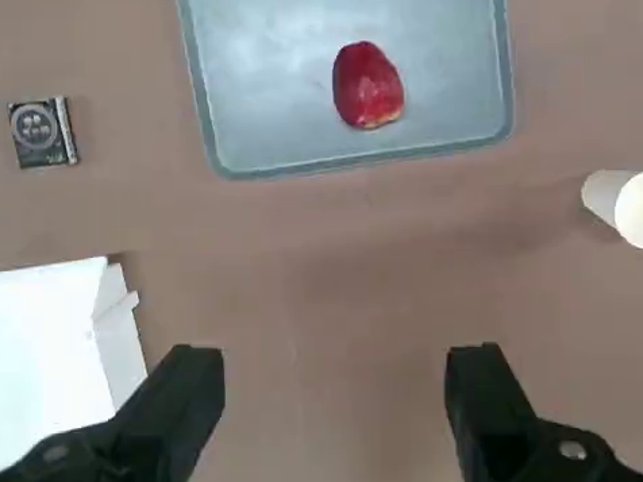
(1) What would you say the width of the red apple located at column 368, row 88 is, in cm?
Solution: approx. 7.1cm
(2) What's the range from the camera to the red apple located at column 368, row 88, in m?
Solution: approx. 0.503m
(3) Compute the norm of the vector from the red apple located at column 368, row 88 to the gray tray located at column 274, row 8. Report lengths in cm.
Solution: approx. 15.5cm
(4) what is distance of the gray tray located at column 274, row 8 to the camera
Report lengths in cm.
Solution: approx. 56.5cm
